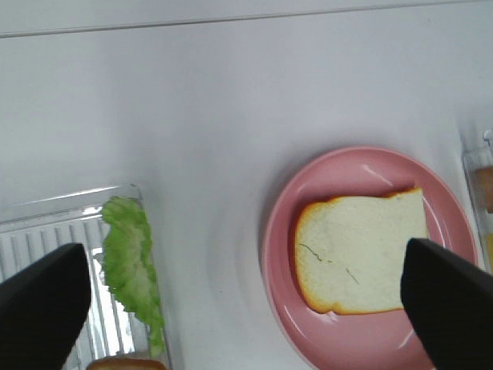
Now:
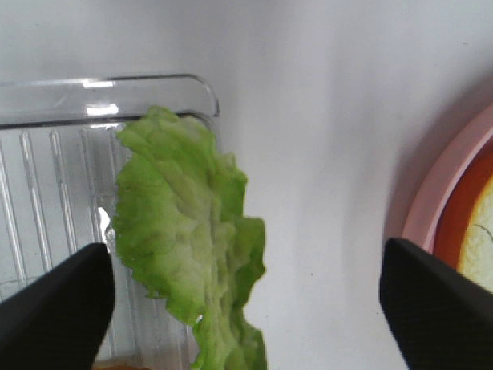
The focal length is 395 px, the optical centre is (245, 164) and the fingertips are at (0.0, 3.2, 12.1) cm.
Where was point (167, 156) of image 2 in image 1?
[120, 217]
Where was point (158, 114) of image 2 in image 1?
[113, 198]
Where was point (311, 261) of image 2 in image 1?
[219, 283]
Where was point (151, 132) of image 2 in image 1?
[113, 207]
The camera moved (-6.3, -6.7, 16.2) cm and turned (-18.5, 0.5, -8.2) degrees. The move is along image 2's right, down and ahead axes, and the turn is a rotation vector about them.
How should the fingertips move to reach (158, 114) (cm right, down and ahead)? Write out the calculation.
Same point in image 1: (113, 198)
Lens distortion: small
With the camera's turn undone = (113, 198) rotated by (18.5, -0.5, 8.2) degrees = (110, 48)
Parallax in y = 48 - 114 = -66 px
Pixels from centre = 48 - 164 = -116 px
Depth = (focal length * move down - pixels from centre * move ahead) / parallax = (395 * (-6.7) - (-116) * 16.2) / (-66) = (-2646.5 - (-1879.2)) / (-66) = -767.3 / (-66) = 11.6 cm
Right of the camera = (x - centre x) * depth / focal length = (158 - 245) * 11.6 / 395 = -2.6 cm
Down from the camera = (y - centre y) * depth / focal length = (114 - 164) * 11.6 / 395 = -1.5 cm
Offset = (right, down, depth) - fingertips = (-2.6, -1.5, 11.6) - (0.0, 3.2, 12.1) = (-2.6, -4.7, -0.5) cm
If I closed now, would that point be between the fingertips? no
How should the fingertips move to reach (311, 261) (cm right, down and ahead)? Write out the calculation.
Same point in image 1: (219, 283)
Lens distortion: small
With the camera's turn undone = (219, 283) rotated by (18.5, -0.5, 8.2) degrees = (210, 148)
Parallax in y = 148 - 261 = -113 px
Pixels from centre = 148 - 164 = -16 px
Depth = (focal length * move down - pixels from centre * move ahead) / parallax = (395 * (-6.7) - (-16) * 16.2) / (-113) = (-2646.5 - (-259.2)) / (-113) = -2387.3 / (-113) = 21.1 cm
Right of the camera = (x - centre x) * depth / focal length = (311 - 245) * 21.1 / 395 = 3.5 cm
Down from the camera = (y - centre y) * depth / focal length = (261 - 164) * 21.1 / 395 = 5.2 cm
Offset = (right, down, depth) - fingertips = (3.5, 5.2, 21.1) - (0.0, 3.2, 12.1) = (3.5, 2.0, 9.0) cm
If I closed now, would that point be between the fingertips? no
